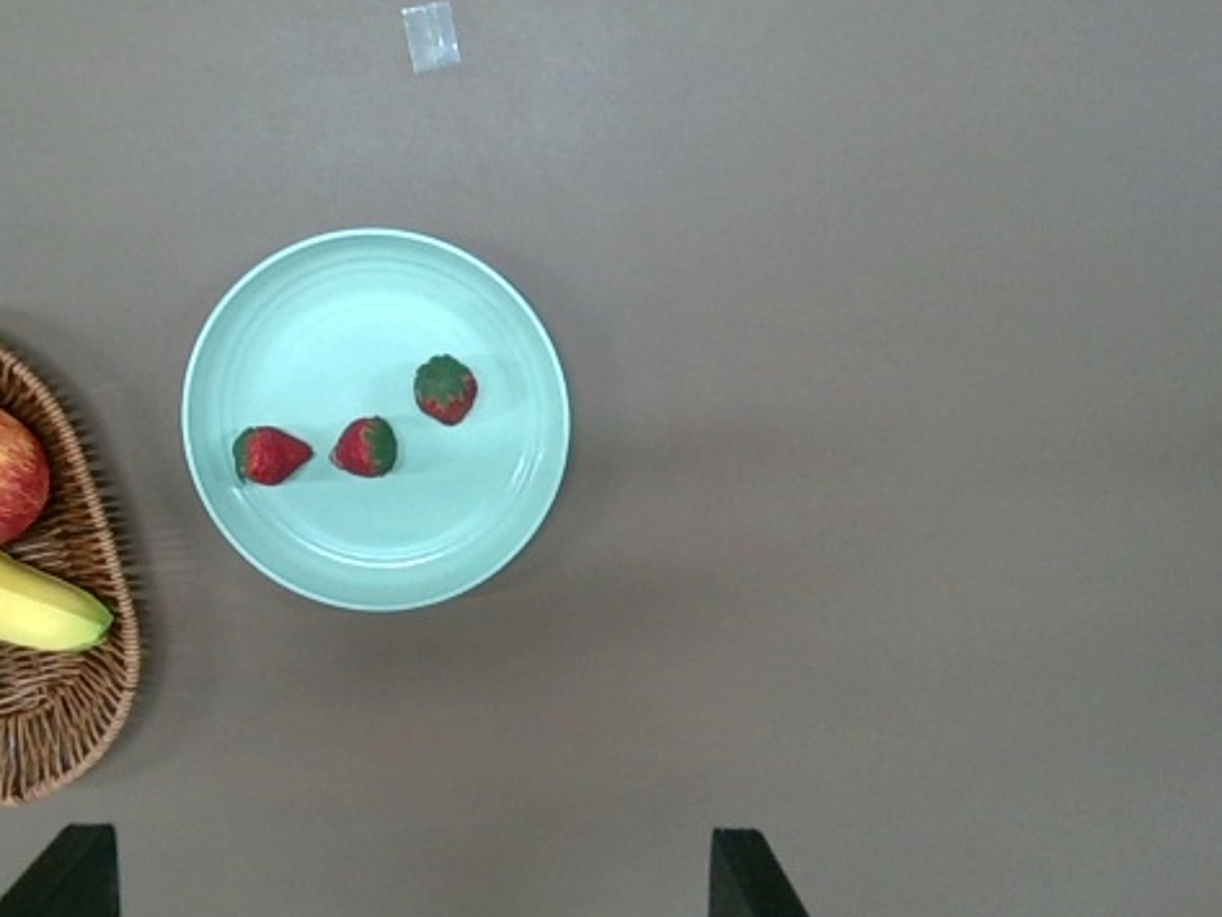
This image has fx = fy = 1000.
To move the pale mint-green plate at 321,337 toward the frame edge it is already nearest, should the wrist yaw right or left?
right
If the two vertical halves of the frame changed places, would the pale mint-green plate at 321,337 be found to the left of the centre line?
no
